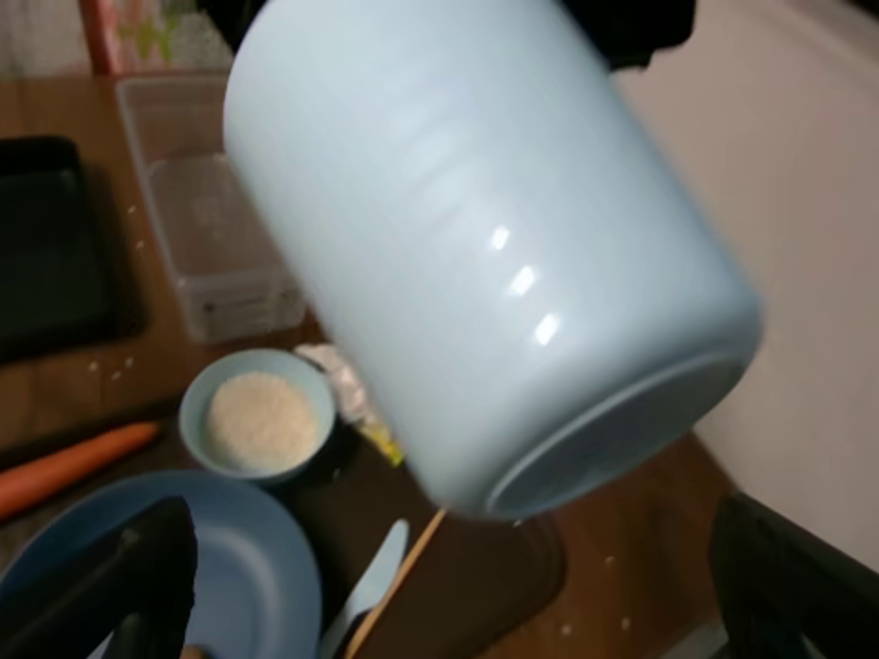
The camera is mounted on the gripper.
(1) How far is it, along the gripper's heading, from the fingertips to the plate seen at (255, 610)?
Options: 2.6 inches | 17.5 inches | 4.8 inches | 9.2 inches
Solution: 9.2 inches
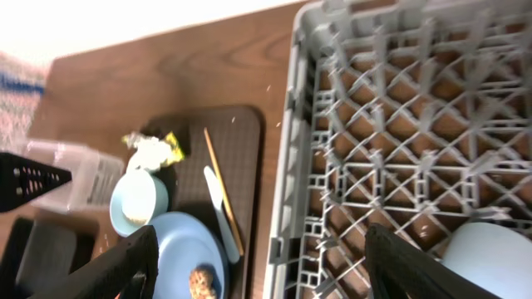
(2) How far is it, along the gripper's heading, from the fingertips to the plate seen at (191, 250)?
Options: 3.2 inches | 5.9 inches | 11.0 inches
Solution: 11.0 inches
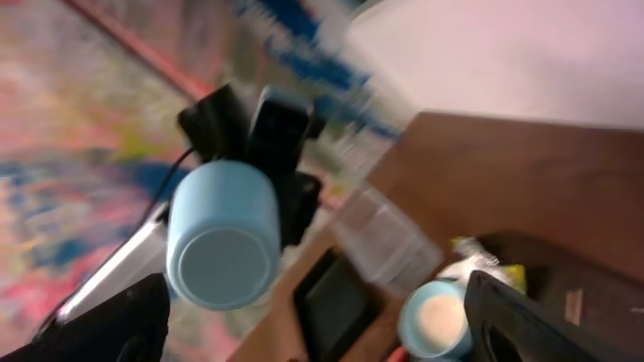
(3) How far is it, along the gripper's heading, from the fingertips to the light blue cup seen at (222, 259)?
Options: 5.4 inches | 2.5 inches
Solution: 2.5 inches
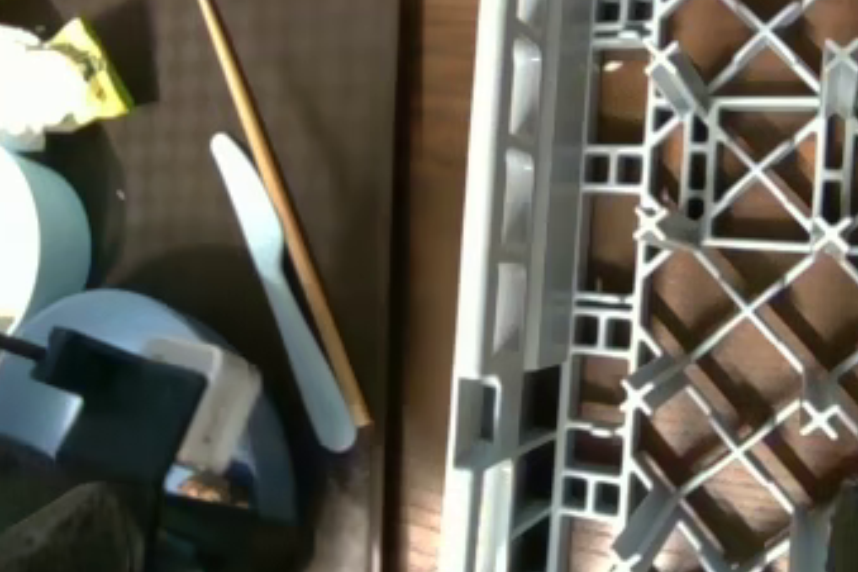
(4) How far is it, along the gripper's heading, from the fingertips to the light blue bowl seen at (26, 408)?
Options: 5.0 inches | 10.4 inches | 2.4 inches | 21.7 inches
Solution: 10.4 inches
